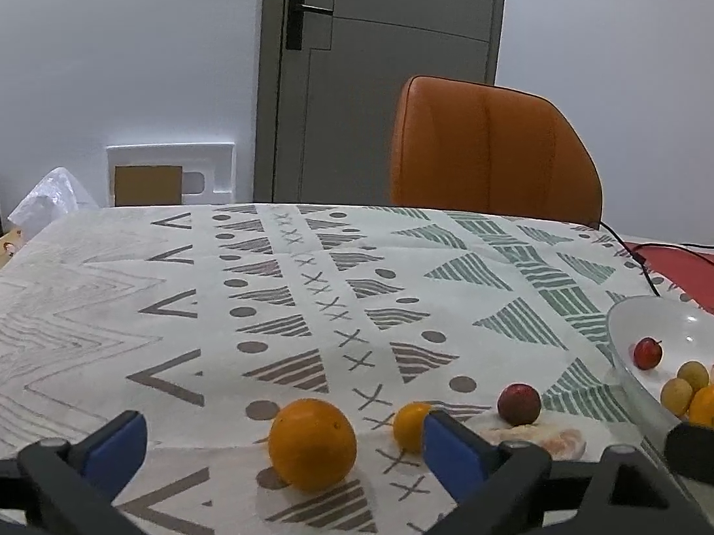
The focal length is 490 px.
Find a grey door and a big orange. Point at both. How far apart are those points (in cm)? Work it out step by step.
Grey door: pixel (384, 29), depth ≈ 147.0 cm
Big orange: pixel (312, 444), depth ≈ 19.8 cm
Gap across the image ≈ 105.1 cm
Depth gap = 147.0 - 19.8 = 127.2 cm
Straight-line distance = sqrt(gap across the image^2 + depth gap^2) = sqrt(105.1^2 + 127.2^2) = 165.0 cm
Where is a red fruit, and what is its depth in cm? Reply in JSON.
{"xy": [519, 403], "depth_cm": 24.5}
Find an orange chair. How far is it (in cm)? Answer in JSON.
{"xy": [492, 153], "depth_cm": 80.8}
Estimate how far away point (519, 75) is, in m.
1.427
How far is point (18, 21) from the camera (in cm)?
128.8
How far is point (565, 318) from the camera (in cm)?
35.5
